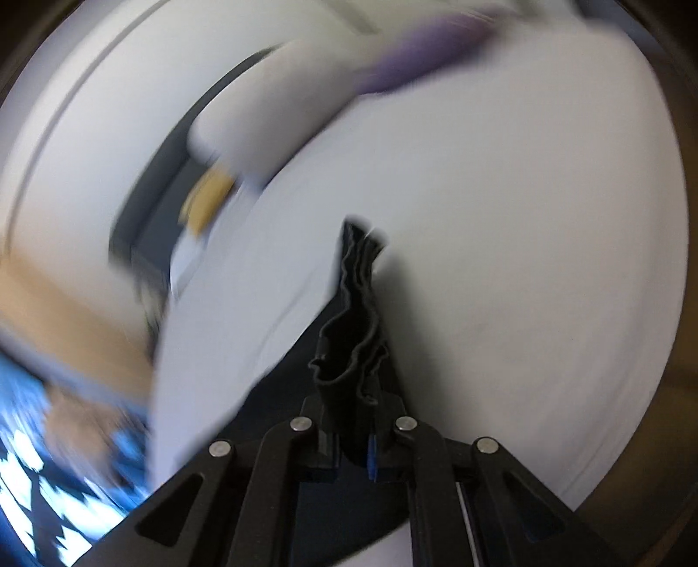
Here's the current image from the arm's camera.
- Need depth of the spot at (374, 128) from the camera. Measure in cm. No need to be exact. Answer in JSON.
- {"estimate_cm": 49}
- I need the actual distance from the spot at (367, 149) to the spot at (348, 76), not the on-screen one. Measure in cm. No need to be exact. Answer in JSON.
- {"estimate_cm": 64}
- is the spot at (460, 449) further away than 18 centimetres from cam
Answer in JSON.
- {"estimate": false}
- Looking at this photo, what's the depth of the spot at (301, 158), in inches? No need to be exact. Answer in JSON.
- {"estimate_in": 31}
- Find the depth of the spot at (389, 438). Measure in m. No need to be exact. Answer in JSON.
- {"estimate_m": 0.08}
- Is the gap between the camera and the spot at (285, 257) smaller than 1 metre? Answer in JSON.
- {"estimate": true}
